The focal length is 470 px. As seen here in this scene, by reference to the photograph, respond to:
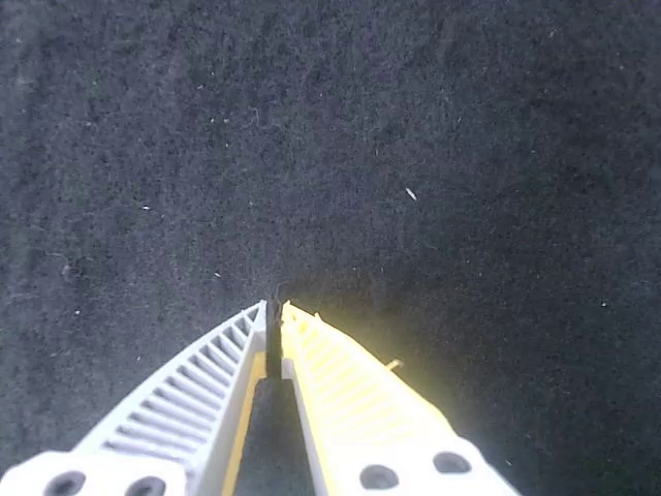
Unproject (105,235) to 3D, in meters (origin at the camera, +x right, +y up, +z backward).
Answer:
(-0.063, 0.002, -0.139)

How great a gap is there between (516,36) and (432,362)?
98 millimetres

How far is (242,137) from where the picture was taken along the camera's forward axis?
14.0cm

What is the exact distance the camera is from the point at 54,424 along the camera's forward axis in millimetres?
136

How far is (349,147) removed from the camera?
0.138m

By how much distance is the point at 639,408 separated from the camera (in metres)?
0.130

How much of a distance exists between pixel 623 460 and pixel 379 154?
0.356 feet

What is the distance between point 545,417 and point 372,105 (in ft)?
0.331

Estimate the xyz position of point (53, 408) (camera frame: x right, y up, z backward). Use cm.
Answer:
(-7.7, -4.8, -13.6)

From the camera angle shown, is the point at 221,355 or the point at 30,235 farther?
the point at 30,235

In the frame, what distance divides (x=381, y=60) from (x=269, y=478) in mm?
125

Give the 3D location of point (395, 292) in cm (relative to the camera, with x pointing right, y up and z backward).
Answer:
(2.2, -1.5, -13.4)

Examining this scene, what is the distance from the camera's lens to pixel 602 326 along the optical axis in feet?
0.431

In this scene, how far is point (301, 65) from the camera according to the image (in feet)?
0.461

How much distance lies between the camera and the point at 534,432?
0.130 meters

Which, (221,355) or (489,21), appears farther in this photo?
(489,21)

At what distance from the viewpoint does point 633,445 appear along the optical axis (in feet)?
0.423

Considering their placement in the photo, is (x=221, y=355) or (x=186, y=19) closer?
(x=221, y=355)

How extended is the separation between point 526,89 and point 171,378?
4.82 inches

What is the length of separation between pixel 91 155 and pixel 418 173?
0.320ft

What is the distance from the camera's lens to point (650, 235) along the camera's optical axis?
0.133 m
